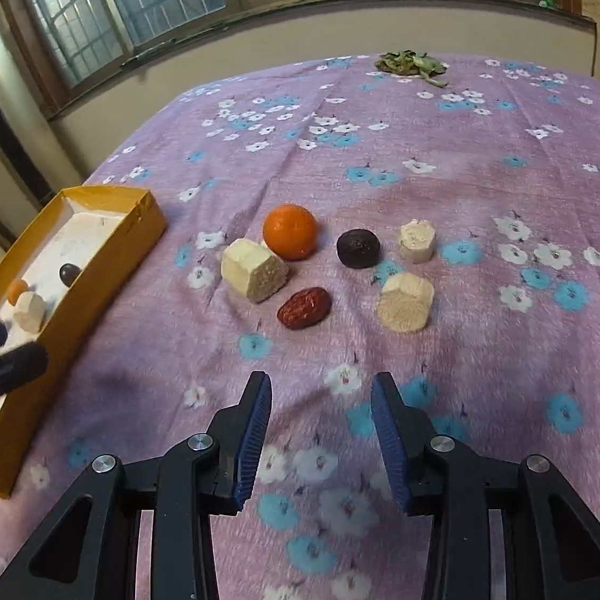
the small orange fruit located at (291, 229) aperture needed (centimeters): 3.4
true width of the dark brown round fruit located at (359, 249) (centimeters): 2.6
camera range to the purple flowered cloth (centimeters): 14.0
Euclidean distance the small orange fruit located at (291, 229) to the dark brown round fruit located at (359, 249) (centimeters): 4.3
